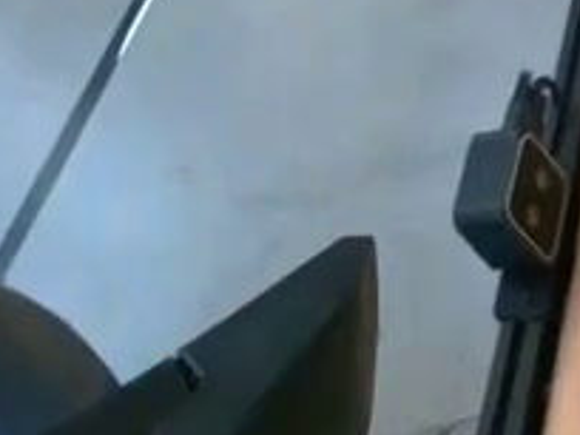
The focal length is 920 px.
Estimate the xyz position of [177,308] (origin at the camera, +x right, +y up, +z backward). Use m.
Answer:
(-0.193, -0.163, -1.815)

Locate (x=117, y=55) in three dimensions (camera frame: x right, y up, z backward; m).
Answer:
(-0.413, 0.409, -2.414)

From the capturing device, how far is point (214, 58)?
2177 millimetres

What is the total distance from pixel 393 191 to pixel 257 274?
0.29 metres

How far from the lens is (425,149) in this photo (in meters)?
1.65

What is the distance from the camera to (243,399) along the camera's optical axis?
71 millimetres

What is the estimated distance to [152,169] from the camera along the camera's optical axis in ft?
6.84

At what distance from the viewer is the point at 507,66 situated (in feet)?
5.38

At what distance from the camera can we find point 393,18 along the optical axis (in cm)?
189.1

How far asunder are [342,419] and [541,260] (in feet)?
0.98

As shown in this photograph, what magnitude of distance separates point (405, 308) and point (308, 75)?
647 mm

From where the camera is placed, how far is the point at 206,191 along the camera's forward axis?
193.9 centimetres

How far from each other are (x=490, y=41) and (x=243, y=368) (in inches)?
66.99

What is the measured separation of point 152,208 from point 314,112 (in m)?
0.40

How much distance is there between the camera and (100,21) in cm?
255.5

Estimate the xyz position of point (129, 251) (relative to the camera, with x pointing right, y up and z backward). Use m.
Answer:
(-0.307, -0.062, -1.981)

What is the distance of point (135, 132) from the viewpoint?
7.185 ft
